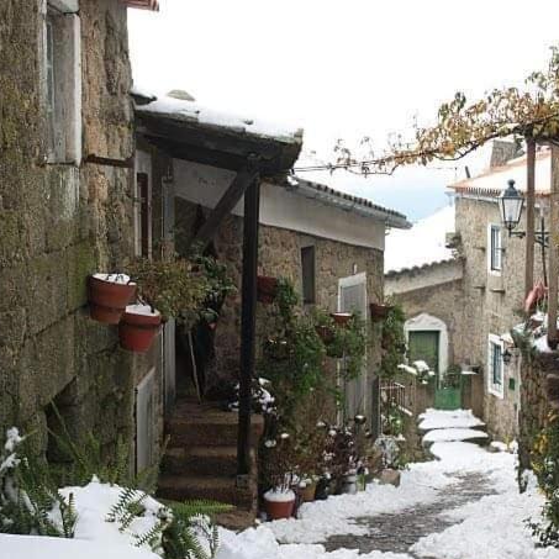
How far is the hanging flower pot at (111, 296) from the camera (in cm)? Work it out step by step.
Edges: (111, 273), (111, 325)
Real size: about 28.6 cm
Size in pixels = 325 - 273 = 52 px
Focal length: about 1070 px
Distance from the camera = focal length * real size / size in pixels = 1070 * 28.6 / 52 = 588.5 cm
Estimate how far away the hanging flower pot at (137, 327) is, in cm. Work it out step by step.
Edges: (140, 303), (140, 352)
Real size: about 31.1 cm
Size in pixels = 352 - 303 = 49 px
Distance from the camera = focal length * real size / size in pixels = 1070 * 31.1 / 49 = 679.1 cm
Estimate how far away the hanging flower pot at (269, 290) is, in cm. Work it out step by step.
Edges: (267, 276), (267, 303)
Real size: about 26.8 cm
Size in pixels = 303 - 276 = 27 px
Distance from the camera = focal length * real size / size in pixels = 1070 * 26.8 / 27 = 1062.1 cm
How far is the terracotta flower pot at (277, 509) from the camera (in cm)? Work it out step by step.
Edges: (263, 508), (295, 508)
Real size: about 29.9 cm
Size in pixels = 295 - 263 = 32 px
Distance from the camera = focal length * real size / size in pixels = 1070 * 29.9 / 32 = 999.8 cm
